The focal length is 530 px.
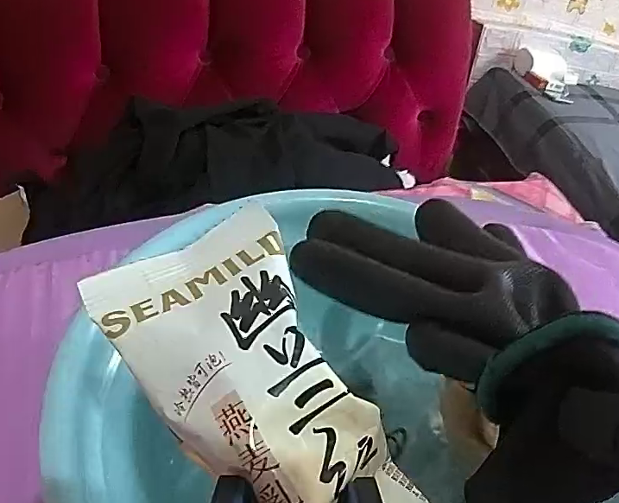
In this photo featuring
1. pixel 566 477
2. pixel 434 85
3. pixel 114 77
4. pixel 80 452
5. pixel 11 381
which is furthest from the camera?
pixel 434 85

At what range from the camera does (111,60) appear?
0.824 m

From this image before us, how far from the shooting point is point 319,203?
0.302 meters

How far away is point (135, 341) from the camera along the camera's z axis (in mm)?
123

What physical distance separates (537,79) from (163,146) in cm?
94.1

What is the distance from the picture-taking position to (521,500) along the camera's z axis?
126 mm

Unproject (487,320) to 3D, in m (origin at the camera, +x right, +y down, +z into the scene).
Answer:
(0.052, 0.019, 0.147)

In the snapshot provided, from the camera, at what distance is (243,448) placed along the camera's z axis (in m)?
0.108

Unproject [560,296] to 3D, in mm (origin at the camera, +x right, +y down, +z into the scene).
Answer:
(79, 11, 154)

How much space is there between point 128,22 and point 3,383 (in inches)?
28.03

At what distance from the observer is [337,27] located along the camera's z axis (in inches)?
36.75

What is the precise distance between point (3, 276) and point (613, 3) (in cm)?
159.9

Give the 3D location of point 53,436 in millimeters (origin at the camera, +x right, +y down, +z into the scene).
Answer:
(-99, 67, 178)

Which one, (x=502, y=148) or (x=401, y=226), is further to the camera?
(x=502, y=148)

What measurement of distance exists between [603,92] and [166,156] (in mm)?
1228

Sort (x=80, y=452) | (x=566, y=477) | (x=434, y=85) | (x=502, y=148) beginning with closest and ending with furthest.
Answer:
1. (x=566, y=477)
2. (x=80, y=452)
3. (x=434, y=85)
4. (x=502, y=148)

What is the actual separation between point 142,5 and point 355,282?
32.24 inches

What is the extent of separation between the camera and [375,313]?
17.5 cm

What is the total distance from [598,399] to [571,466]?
0.021 metres

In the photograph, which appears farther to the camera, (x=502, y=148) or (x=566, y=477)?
(x=502, y=148)

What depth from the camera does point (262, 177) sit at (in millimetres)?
761

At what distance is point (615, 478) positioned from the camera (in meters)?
0.114

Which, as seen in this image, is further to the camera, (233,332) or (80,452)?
(80,452)
